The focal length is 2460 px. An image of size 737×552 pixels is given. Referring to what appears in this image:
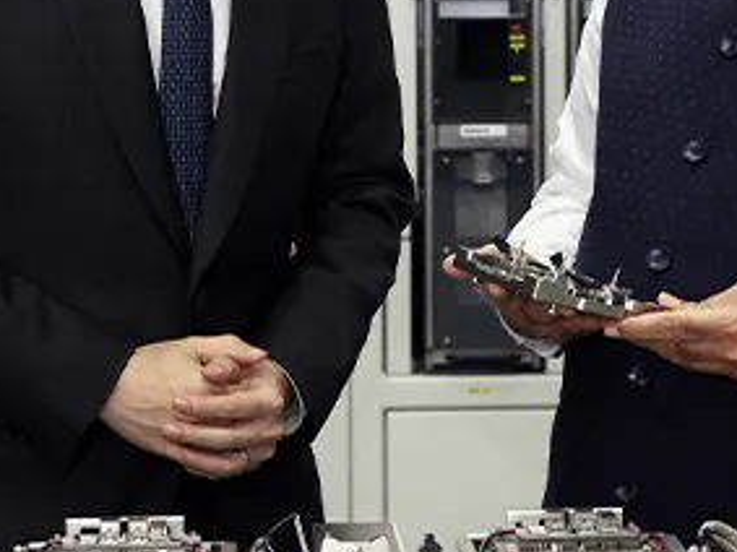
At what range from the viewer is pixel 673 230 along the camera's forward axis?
89.2 inches

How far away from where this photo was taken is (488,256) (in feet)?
6.78

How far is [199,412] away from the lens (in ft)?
6.90

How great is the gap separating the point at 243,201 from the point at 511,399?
208cm

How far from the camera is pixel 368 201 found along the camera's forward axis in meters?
2.36

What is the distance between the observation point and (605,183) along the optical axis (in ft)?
7.72

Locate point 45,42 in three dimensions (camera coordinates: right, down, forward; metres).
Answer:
(-0.28, -0.21, 2.18)

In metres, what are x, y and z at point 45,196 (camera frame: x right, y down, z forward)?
(-0.28, -0.07, 2.19)

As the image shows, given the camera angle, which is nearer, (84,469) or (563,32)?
(84,469)

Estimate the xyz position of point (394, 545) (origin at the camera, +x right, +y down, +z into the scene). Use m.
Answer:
(0.02, 0.19, 1.80)

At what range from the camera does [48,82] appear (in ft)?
7.12

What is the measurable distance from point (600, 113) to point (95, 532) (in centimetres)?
79

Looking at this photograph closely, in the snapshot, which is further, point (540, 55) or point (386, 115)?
point (540, 55)

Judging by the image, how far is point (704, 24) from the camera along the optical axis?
7.53 feet

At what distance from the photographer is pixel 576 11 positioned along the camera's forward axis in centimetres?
421

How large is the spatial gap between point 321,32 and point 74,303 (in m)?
0.34

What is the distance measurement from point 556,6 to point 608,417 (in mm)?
2004

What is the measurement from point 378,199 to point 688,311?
430mm

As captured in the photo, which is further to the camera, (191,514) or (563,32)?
(563,32)

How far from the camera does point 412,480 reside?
4.24 m

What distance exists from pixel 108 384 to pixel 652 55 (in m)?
0.61
